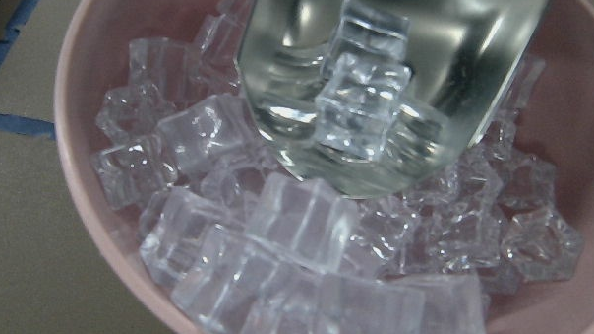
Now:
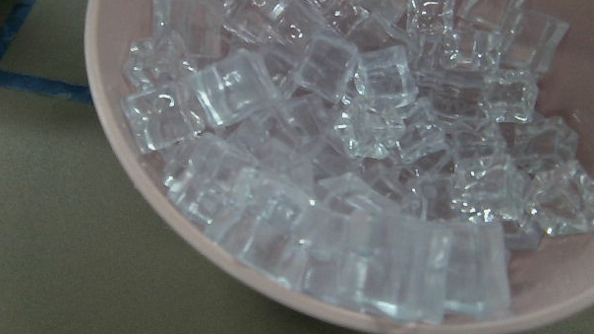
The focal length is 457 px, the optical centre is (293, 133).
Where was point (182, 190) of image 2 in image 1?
[155, 245]
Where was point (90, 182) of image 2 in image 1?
[69, 225]
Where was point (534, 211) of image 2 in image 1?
[511, 255]
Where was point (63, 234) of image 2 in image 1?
[41, 280]
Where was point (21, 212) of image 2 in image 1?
out of view
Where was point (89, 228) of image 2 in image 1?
[68, 272]
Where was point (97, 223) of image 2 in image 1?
[76, 267]
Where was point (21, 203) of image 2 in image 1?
out of view
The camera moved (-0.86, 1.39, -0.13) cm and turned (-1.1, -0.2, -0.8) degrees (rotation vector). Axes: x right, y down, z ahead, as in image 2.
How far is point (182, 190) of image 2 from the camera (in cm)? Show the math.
Match in image 1: (155, 245)
Lens distortion: small
Corrected for the turn = (155, 245) rotated by (1.1, 0.2, 0.8) degrees = (156, 234)
Disparity in y = 234 - 190 = 44 px
Pixels from centre = 234 - 133 = 101 px
Depth = (focal length · move down - pixels from centre · move ahead) / disparity = (457 · 1.39 - 101 · (-0.13)) / 44 = (635.23 - (-13.13)) / 44 = 648.36 / 44 = 14.7 cm
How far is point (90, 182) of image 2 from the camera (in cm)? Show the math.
Match in image 1: (69, 225)
Lens distortion: small
Corrected for the turn = (69, 225) rotated by (1.1, 0.2, 0.8) degrees = (71, 213)
Disparity in y = 213 - 182 = 31 px
Pixels from centre = 213 - 133 = 80 px
Depth = (focal length · move down - pixels from centre · move ahead) / disparity = (457 · 1.39 - 80 · (-0.13)) / 31 = (635.23 - (-10.4)) / 31 = 645.63 / 31 = 20.8 cm
